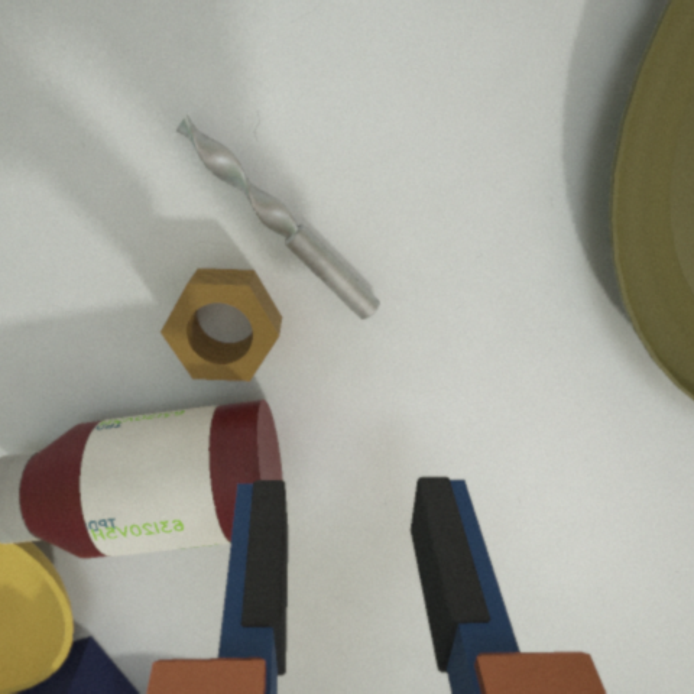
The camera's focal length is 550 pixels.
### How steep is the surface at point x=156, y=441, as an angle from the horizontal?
67 degrees

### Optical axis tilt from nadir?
24 degrees

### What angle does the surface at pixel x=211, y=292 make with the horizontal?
1 degree

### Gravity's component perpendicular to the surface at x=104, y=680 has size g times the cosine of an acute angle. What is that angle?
90 degrees

